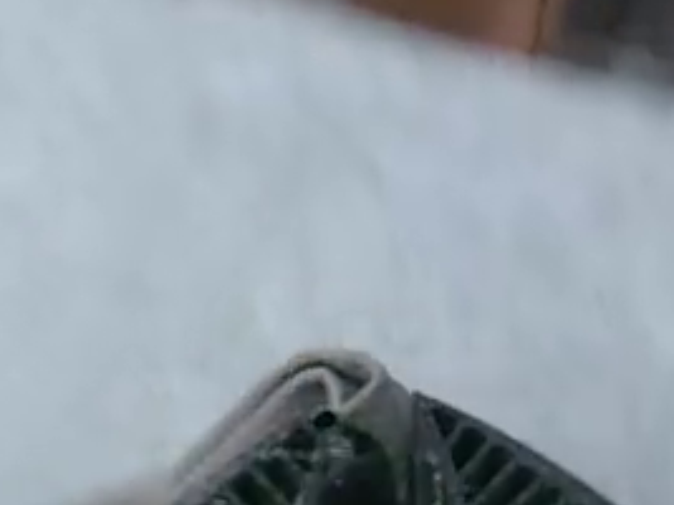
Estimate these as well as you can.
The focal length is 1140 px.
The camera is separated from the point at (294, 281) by 39.8 cm.
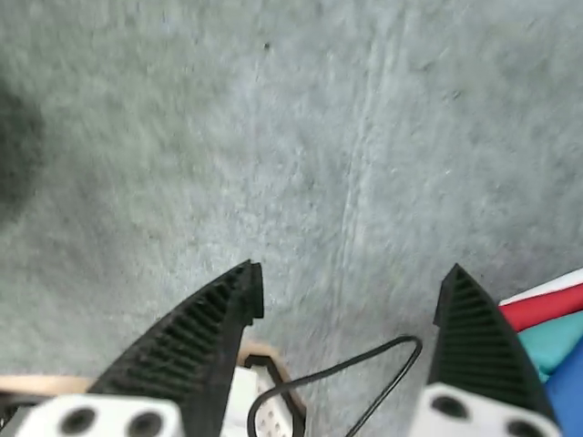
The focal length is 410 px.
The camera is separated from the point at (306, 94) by 21.5 cm.
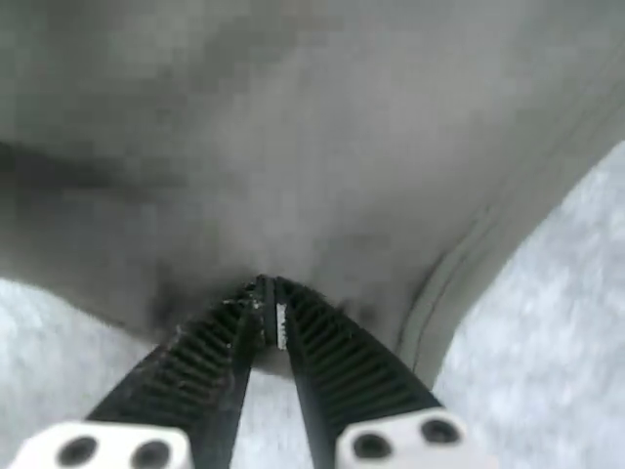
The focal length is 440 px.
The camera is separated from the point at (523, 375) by 16.7 cm.
